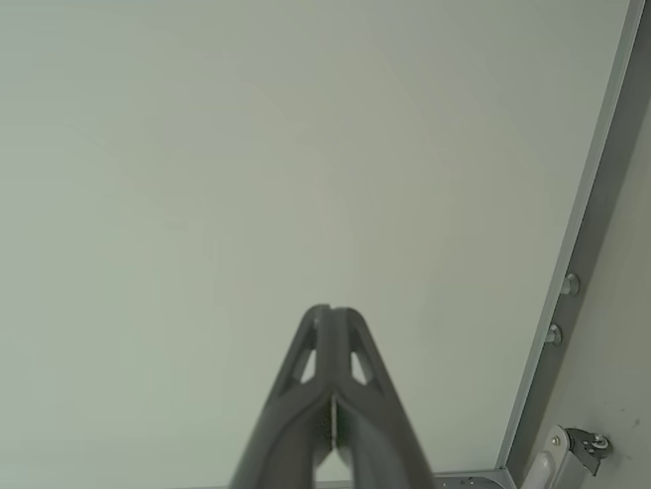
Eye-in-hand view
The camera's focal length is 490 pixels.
the spot at pixel <462, 156> to the spot at pixel <149, 4> depth separation	10.5 cm
lens-to-spot at pixel <311, 8> distance	56.0 cm
camera depth of the spot at pixel <49, 220>	61.5 cm
spatial distance the spot at pixel <256, 343> to the spot at pixel <311, 8>	45.9 cm
